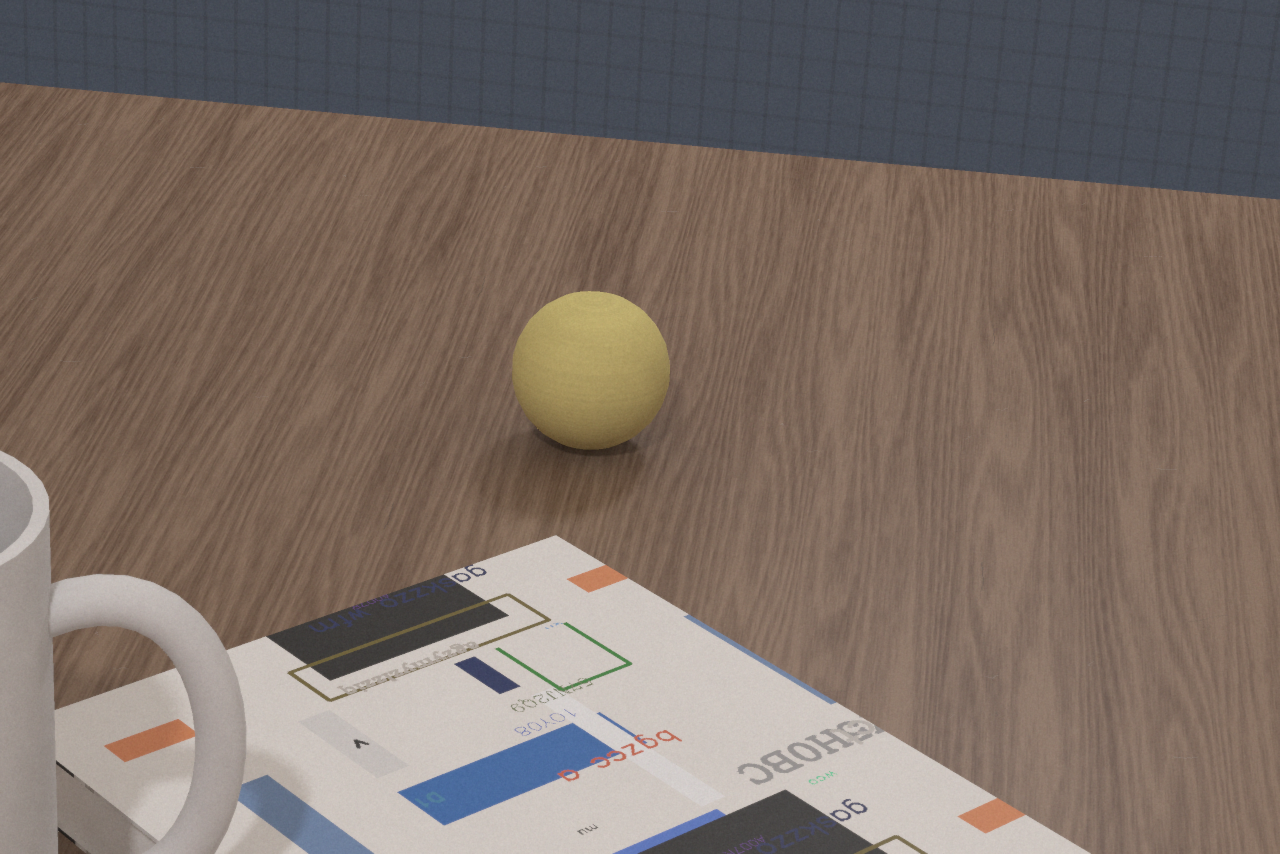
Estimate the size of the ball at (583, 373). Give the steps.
Physical size ≈ 4.2 cm
Opposite edges: (521, 405), (661, 335)
Size in pixels = √((661 - 521)² + (405 - 335)²) = 157 px
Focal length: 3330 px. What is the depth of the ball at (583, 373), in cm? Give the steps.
Distance = focal length · physical size / size in pixels = 3330 · 4.2 / 157 = 89.1 cm
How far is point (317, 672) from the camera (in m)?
0.753
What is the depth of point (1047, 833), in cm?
70.9
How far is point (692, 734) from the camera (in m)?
0.738
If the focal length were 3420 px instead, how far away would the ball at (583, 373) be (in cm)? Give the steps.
Distance = focal length · physical size / size in pixels = 3420 · 4.2 / 157 = 91.5 cm
